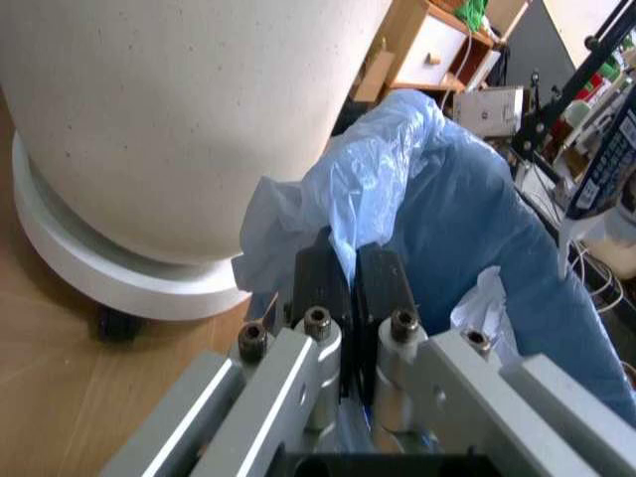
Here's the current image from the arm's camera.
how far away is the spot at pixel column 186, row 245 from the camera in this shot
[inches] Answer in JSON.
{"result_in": 14.5}
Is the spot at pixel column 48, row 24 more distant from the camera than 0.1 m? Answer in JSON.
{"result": true}
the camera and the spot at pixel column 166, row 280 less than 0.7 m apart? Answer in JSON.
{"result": true}
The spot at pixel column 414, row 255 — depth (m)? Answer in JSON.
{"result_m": 0.229}
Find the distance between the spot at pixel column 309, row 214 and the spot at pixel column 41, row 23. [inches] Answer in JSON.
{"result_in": 10.6}
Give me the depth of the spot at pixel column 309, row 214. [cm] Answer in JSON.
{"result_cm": 12.4}
